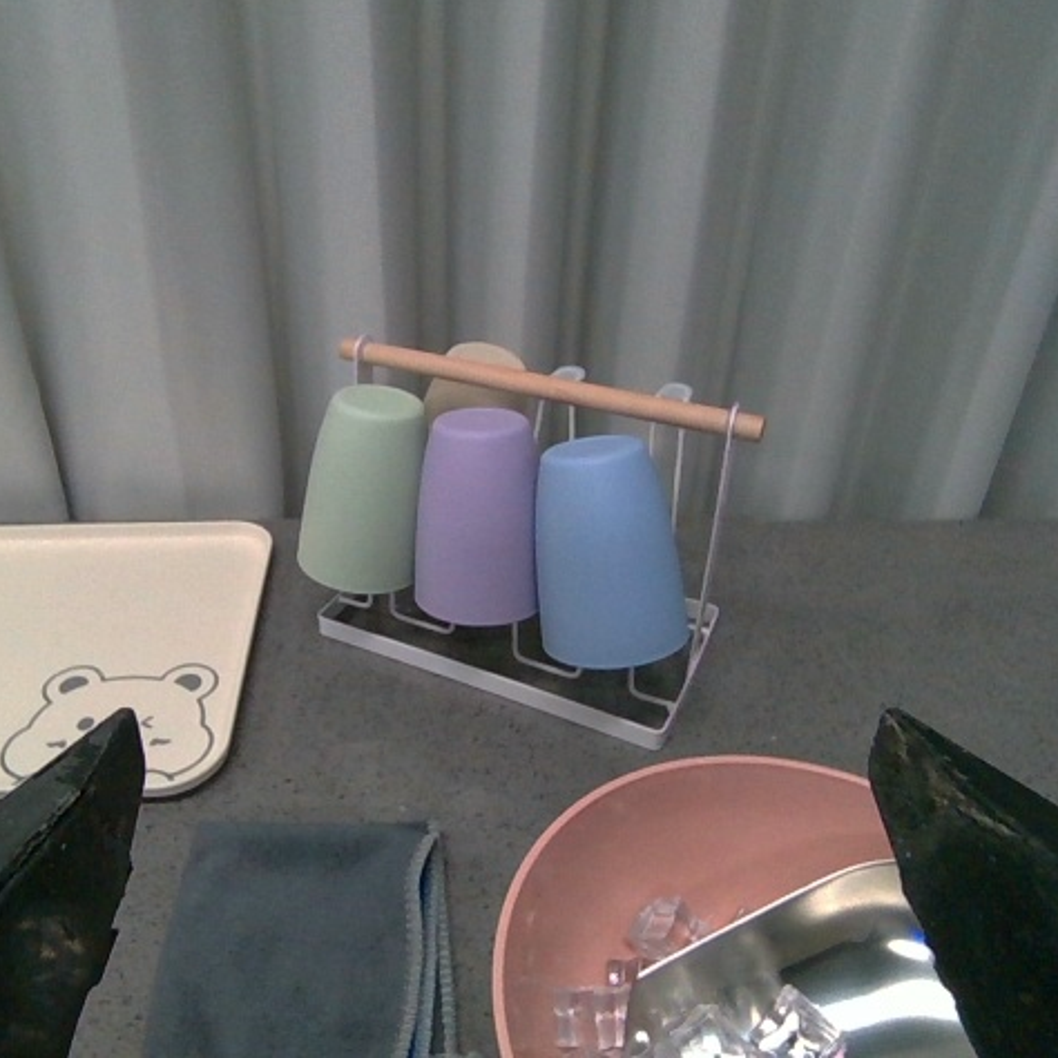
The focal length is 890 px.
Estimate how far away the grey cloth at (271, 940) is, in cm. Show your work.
True size ≈ 12.1 cm
Edges: (166, 940), (447, 940)
Size in the image = 447 − 166 = 281 px
Depth = focal length × true size / size in the image = 890 × 12.1 / 281 = 38.3 cm
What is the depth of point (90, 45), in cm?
53.1
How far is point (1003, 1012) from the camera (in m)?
0.080
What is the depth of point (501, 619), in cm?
49.0
